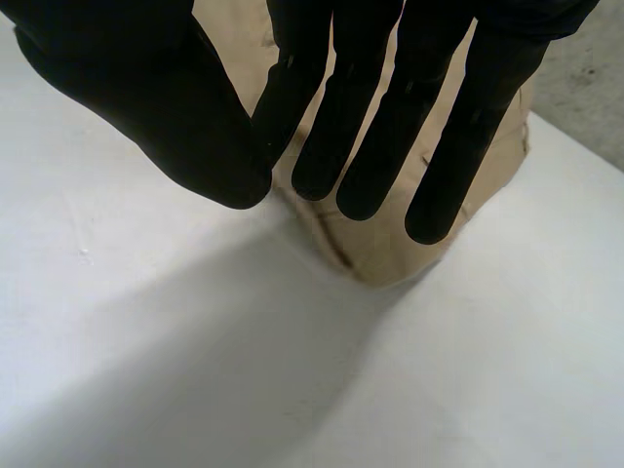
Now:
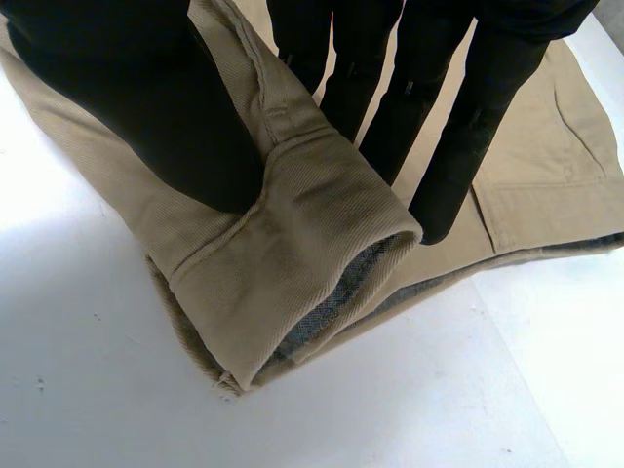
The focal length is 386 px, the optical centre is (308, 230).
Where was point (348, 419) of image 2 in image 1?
out of view
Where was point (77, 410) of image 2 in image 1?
out of view
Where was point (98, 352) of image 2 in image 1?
out of view
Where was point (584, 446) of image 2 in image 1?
out of view
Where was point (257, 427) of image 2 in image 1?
out of view
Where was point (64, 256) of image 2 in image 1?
out of view
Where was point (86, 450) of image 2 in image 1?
out of view
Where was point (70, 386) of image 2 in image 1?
out of view
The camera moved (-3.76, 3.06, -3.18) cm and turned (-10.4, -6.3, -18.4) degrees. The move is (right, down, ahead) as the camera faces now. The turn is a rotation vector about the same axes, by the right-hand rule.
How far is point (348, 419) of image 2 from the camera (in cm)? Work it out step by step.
In image 1: out of view, so can't triangulate
Depth ≈ 13.9 cm
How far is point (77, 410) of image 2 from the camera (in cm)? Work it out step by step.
In image 1: out of view, so can't triangulate
Depth ≈ 10.4 cm
